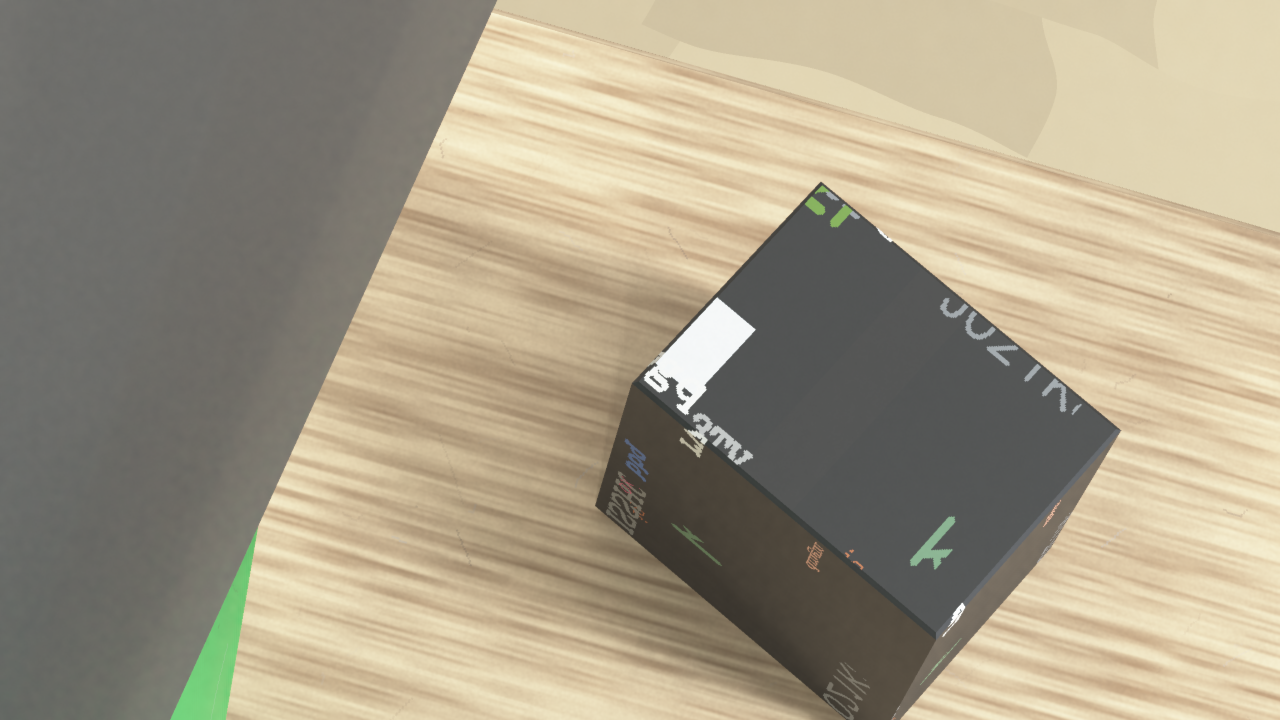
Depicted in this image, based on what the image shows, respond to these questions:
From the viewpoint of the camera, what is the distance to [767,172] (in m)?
0.92

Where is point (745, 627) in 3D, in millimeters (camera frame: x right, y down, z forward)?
(20, 49, 879)

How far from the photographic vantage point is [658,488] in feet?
2.81

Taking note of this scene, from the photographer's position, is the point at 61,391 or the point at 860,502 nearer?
the point at 61,391

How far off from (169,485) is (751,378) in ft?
1.18

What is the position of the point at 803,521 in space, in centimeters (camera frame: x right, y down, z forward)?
(2.8, 2.8, 81.8)

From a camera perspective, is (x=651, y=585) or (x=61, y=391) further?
(x=651, y=585)

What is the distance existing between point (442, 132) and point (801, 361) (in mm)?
115

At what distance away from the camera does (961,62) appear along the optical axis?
67.24 inches

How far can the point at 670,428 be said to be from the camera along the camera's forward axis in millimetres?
827

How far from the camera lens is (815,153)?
36.12 inches

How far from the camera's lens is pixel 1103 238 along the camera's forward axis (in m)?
0.92

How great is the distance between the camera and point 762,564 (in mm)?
846

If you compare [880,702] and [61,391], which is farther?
[880,702]

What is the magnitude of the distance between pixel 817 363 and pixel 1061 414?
1.72 inches

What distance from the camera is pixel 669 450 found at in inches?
32.91

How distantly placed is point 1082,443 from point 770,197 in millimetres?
110

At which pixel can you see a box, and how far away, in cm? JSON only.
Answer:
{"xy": [849, 460], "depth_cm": 82.2}
